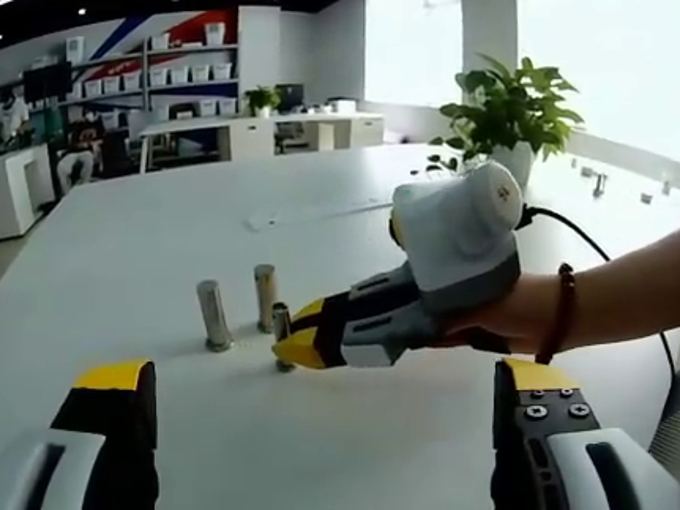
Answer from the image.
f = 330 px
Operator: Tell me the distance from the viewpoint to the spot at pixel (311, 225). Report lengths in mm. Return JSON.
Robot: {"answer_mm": 552}
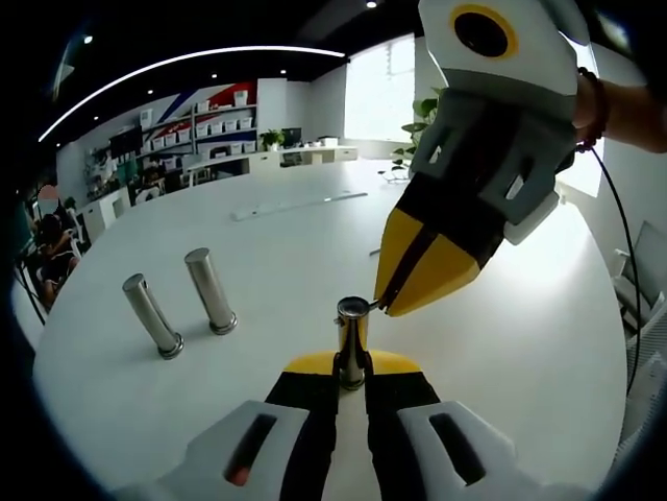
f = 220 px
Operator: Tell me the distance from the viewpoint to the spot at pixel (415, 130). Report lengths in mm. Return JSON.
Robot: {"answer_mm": 625}
